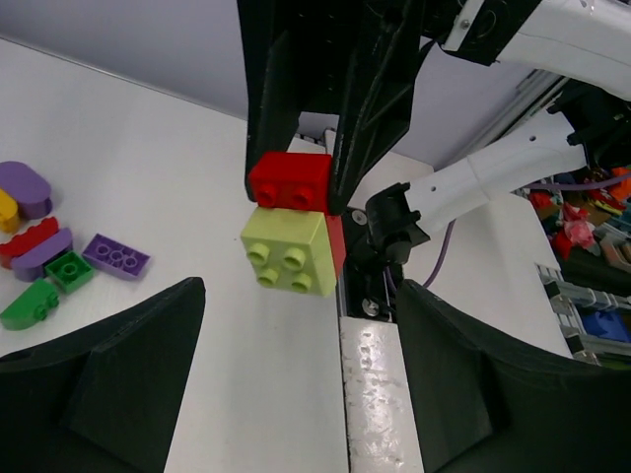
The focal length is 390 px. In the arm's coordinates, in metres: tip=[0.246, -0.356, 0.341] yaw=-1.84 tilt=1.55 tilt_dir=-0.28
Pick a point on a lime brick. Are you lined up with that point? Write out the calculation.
Lime brick: pixel (286, 241)
Where the gripper would land, going straight down: (171, 438)
Gap right in the image ≈ -0.008 m, after correcting for the viewing angle (in raw pixels, the point is right of the landing spot)
Gap up in the image ≈ 0.014 m
Image right, in the arm's axes = (cos(yaw), sin(yaw)) = (cos(-1.84), sin(-1.84)) = (-0.266, -0.964)
Image up, in the arm's axes = (-sin(yaw), cos(yaw)) = (0.964, -0.266)
Move = gap right × image right + gap up × image up = -0.008 × (-0.266, -0.964) + 0.014 × (0.964, -0.266) = (0.016, 0.004) m
Target = tip + move = (0.246, -0.356) + (0.016, 0.004) = (0.262, -0.352) m
Length of the move = √(0.016² + 0.004²) = 0.016 m
Lined up (within 0.02 m)? 0.016 < 0.02, so yes
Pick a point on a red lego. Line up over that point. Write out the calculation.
Red lego: pixel (286, 179)
Where the gripper would land, going straight down: (171, 438)
Gap right in the image ≈ -0.014 m, after correcting for the viewing angle (in raw pixels, the point is right of the landing spot)
Gap up in the image ≈ 0.036 m
Image right, in the arm's axes = (cos(yaw), sin(yaw)) = (cos(-1.84), sin(-1.84)) = (-0.266, -0.964)
Image up, in the arm's axes = (-sin(yaw), cos(yaw)) = (0.964, -0.266)
Move = gap right × image right + gap up × image up = -0.014 × (-0.266, -0.964) + 0.036 × (0.964, -0.266) = (0.038, 0.004) m
Target = tip + move = (0.246, -0.356) + (0.038, 0.004) = (0.284, -0.352) m
Length of the move = √(0.038² + 0.004²) = 0.038 m
Lined up before moving (within 0.02 m)? 0.038 ≥ 0.02, so no
